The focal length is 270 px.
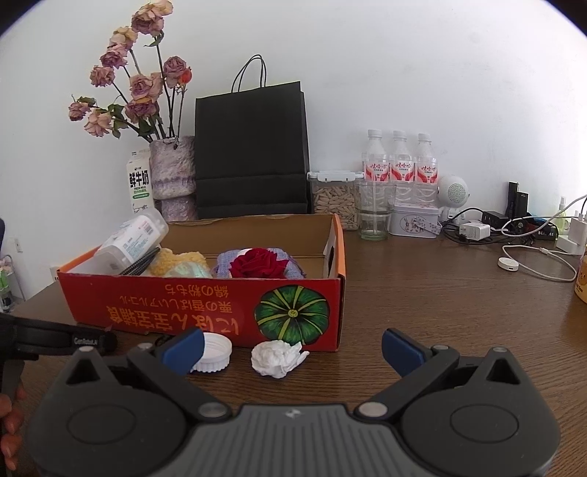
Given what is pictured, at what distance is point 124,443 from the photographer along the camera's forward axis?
3.8 centimetres

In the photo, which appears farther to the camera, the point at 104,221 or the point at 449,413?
the point at 104,221

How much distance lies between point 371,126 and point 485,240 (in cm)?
37.0

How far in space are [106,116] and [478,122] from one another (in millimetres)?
913

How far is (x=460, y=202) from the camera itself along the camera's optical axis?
54.7cm

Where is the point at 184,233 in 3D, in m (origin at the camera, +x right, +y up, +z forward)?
(-0.186, 0.054, 0.436)

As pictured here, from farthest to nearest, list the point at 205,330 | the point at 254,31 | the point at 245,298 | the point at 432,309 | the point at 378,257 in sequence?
the point at 254,31, the point at 378,257, the point at 432,309, the point at 205,330, the point at 245,298

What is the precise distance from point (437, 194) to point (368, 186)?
0.206 m

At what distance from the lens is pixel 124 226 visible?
277 millimetres

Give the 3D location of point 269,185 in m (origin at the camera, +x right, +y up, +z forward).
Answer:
(-0.053, 0.166, 0.556)

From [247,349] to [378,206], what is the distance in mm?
395

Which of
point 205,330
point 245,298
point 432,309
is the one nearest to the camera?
point 245,298

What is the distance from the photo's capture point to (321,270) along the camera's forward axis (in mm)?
380

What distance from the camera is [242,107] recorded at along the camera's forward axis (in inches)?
20.06

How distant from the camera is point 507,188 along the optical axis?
0.561m

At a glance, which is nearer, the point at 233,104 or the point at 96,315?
the point at 96,315

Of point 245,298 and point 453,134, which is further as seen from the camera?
point 453,134

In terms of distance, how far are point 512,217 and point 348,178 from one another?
48.9cm

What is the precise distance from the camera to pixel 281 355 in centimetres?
19.6

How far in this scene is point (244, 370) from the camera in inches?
8.13

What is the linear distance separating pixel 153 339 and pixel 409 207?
49.7 centimetres

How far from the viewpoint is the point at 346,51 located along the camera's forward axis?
0.509m

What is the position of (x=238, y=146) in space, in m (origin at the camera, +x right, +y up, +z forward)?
(-0.120, 0.253, 0.537)
